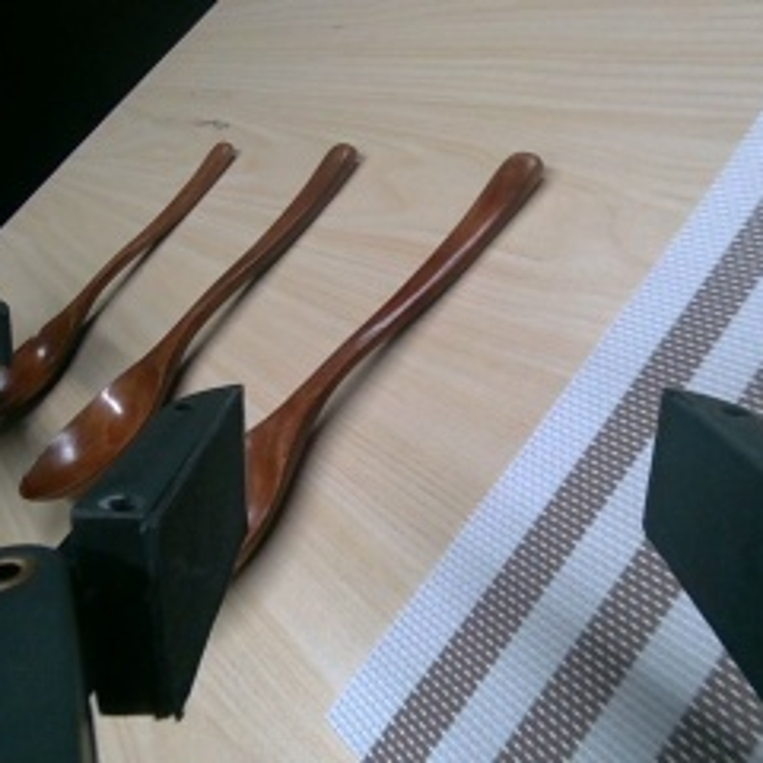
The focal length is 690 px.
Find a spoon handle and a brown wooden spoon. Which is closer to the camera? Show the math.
Spoon handle: pixel (220, 157), depth ≈ 35.3 cm
Brown wooden spoon: pixel (84, 449), depth ≈ 24.5 cm
Compare the depths: 24.5 < 35.3
Closer: brown wooden spoon
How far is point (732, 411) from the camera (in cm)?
8.9
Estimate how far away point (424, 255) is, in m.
0.23
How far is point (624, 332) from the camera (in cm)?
17.0
